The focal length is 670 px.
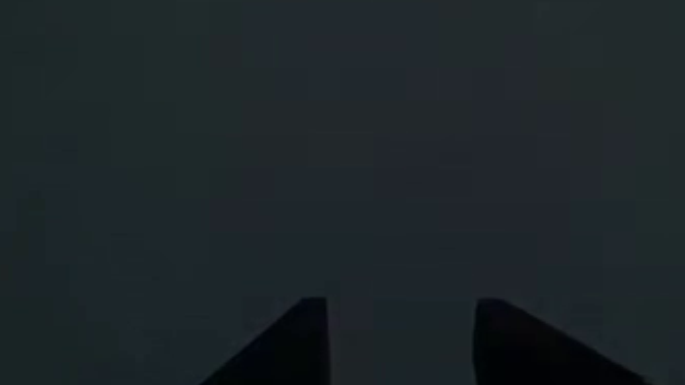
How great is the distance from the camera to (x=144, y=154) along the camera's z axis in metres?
0.168

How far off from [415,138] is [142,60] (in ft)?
0.234

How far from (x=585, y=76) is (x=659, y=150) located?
0.026m

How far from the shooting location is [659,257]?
0.164 m

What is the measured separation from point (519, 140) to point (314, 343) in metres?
0.097

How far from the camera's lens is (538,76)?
0.545ft

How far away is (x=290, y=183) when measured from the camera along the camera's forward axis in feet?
0.548

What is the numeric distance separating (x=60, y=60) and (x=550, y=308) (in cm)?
13.8

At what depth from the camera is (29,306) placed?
0.551 ft

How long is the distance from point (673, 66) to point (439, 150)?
0.202 ft

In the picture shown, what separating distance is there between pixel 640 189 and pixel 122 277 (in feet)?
0.431

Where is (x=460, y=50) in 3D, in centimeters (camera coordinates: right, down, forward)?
(2.9, -3.5, 16.7)

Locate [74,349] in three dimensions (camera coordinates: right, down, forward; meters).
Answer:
(-0.068, 0.040, 0.167)

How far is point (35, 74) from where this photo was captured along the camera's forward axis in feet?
0.556

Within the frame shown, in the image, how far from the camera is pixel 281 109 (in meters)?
0.168

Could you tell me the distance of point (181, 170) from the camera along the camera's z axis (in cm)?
16.8

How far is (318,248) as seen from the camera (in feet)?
0.546

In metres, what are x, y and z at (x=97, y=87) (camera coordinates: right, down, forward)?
(-0.062, -0.027, 0.169)
